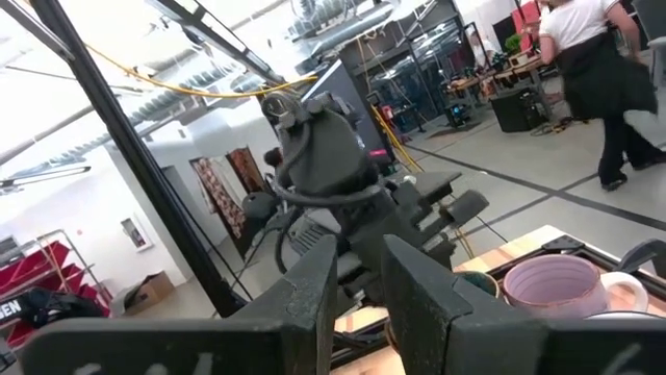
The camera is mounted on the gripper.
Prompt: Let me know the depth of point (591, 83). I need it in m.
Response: About 2.30 metres

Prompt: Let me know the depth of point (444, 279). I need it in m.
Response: About 0.07 metres

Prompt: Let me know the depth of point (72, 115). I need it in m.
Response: About 4.14 metres

